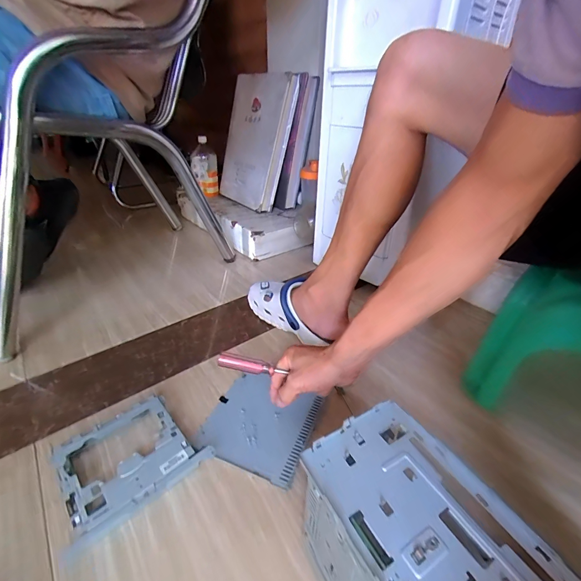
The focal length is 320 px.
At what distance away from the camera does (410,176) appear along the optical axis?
483mm

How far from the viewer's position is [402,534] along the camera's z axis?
0.224 metres

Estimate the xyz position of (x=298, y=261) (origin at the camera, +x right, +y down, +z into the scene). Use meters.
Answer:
(0.026, -0.093, 1.028)

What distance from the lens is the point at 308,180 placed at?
41.81 inches

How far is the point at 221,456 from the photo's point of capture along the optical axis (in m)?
0.437

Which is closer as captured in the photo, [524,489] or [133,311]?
[524,489]

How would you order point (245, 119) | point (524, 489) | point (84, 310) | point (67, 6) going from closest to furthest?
point (524, 489)
point (67, 6)
point (84, 310)
point (245, 119)

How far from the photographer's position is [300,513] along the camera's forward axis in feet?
1.265

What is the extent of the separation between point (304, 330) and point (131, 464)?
1.116 feet

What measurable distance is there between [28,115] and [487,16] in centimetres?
79.1

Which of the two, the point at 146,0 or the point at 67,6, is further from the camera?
the point at 146,0

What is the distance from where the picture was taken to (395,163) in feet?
1.550

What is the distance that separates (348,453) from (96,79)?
0.662 m

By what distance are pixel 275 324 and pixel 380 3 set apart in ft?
2.165

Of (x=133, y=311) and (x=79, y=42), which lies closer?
(x=79, y=42)

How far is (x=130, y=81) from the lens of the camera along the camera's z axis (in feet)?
1.959

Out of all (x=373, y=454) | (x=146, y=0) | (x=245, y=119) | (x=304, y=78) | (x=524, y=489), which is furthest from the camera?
(x=245, y=119)

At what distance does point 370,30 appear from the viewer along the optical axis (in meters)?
0.643

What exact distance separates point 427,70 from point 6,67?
0.562 m

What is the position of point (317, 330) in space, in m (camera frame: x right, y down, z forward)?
(0.050, 0.073, 0.595)

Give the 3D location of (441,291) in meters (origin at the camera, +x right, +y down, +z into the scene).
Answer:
(0.162, 0.001, 0.347)

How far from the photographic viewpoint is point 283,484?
40.9 cm

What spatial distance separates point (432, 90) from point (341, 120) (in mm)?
326
